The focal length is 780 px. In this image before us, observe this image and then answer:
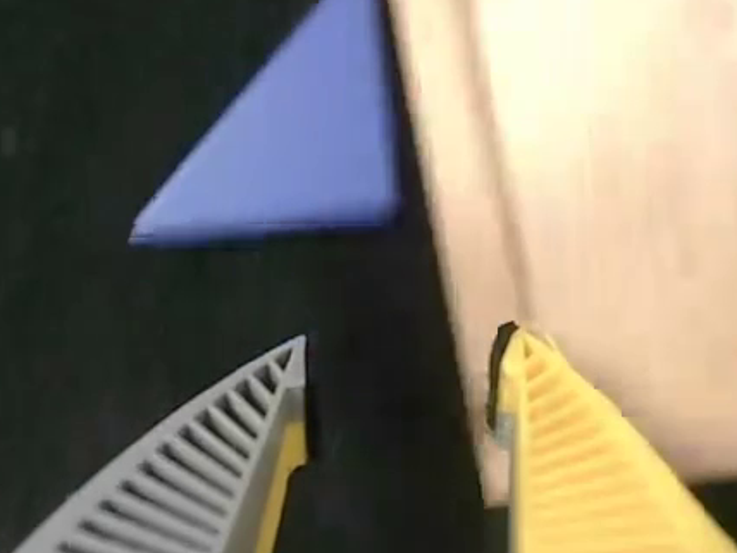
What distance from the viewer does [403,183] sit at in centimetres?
14.1

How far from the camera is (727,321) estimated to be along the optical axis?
5.35 inches

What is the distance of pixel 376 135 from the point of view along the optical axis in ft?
0.437

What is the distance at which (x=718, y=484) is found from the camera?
0.138 metres

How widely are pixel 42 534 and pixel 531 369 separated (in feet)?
0.224

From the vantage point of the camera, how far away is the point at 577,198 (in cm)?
13.8

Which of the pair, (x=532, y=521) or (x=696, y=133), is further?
(x=696, y=133)

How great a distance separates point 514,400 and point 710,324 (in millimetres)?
45

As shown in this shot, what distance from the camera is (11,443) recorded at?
14.7 cm

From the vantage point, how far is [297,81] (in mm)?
134

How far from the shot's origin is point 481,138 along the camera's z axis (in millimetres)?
137

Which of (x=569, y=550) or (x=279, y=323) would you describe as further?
(x=279, y=323)

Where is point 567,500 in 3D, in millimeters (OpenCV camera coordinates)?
(23, 26, 94)

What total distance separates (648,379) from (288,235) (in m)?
0.068

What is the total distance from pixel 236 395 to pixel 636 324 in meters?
0.071

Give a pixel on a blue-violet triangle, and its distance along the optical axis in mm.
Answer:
(297, 140), 134 mm

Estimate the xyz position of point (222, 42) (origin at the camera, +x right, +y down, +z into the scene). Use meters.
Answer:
(-0.027, -0.044, 0.144)

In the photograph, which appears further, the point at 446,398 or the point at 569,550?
the point at 446,398
